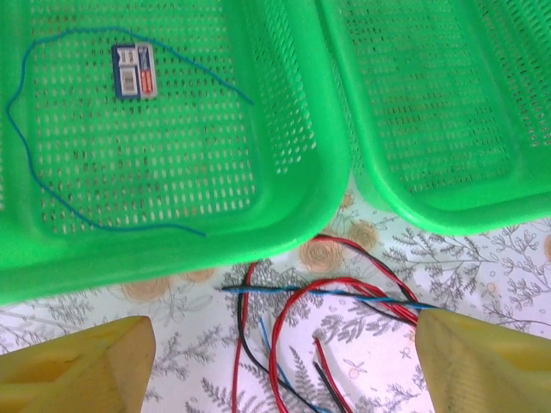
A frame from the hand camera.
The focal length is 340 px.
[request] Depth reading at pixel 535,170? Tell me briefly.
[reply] Approximately 13.4 inches.
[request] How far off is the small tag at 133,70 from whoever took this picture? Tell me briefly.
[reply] 11.6 inches.
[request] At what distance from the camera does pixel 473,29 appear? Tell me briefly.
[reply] 15.0 inches from the camera.
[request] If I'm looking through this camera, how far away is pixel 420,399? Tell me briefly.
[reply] Roughly 11.1 inches from the viewpoint.
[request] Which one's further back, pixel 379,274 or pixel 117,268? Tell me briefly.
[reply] Farther: pixel 379,274
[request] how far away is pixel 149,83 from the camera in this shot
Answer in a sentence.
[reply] I'd say 11.6 inches.
